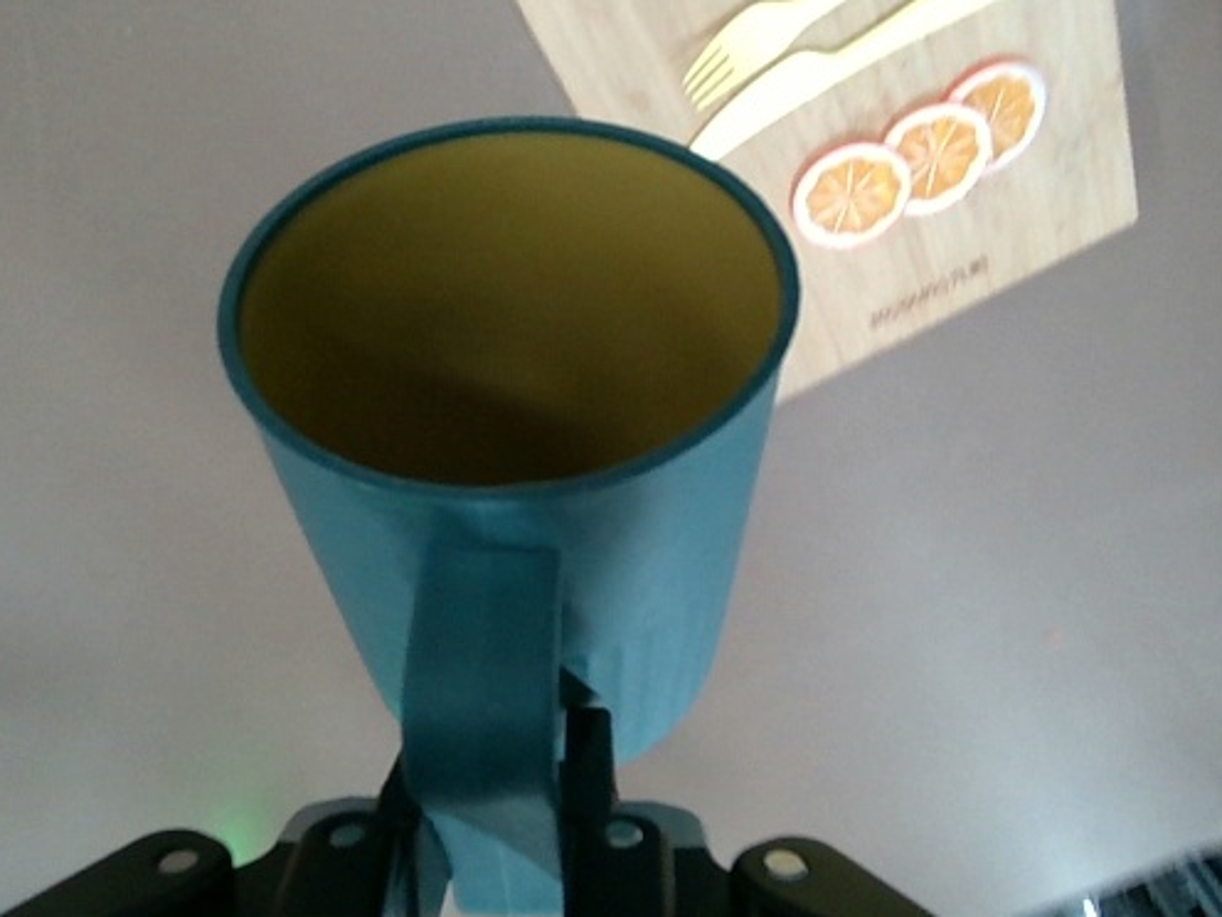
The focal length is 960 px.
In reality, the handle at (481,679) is 0.018 m wide.
